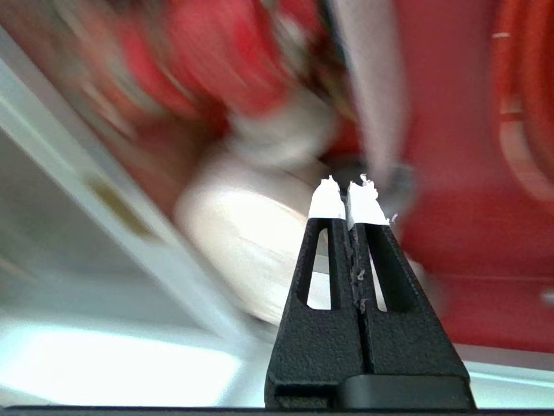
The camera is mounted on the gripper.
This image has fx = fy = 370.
1. Distance of the cabinet at pixel (x=518, y=242) from the lens (cm)? Return JSON.
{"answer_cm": 47.0}
2. Looking at this photo, is the rolled white hose at pixel (x=241, y=231) farther from the camera than the surface at (x=88, y=261)? Return JSON.
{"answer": false}
3. Depth reading at the surface at (x=11, y=232) (cm)? Return JSON.
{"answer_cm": 55.8}
4. Compute the depth of the surface at (x=167, y=18) in camera coordinates. Give it in cm. Return JSON.
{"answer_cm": 29.3}
5. Estimate depth: the surface at (x=255, y=141). Give it in cm. Return JSON.
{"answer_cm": 35.2}
6. So how far away from us is the surface at (x=479, y=315) in this picture (cm)? Return JSON.
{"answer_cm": 49.9}
